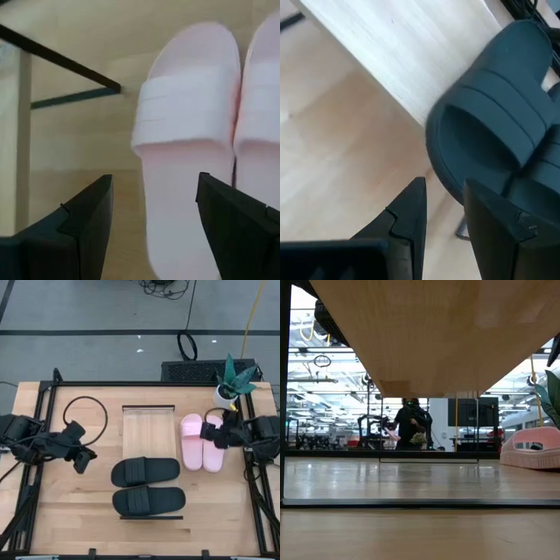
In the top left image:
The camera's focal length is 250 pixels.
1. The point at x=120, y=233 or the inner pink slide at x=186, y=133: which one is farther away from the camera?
That would be the point at x=120, y=233.
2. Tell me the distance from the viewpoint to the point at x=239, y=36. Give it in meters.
Estimated at 0.249 meters.
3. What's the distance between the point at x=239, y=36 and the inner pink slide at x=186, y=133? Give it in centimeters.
About 12.0 centimeters.
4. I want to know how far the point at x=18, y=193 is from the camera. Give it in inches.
Roughly 6.7 inches from the viewpoint.
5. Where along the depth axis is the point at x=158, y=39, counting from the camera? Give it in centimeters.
28.9 centimeters or so.
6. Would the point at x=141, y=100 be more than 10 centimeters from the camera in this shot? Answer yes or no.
yes
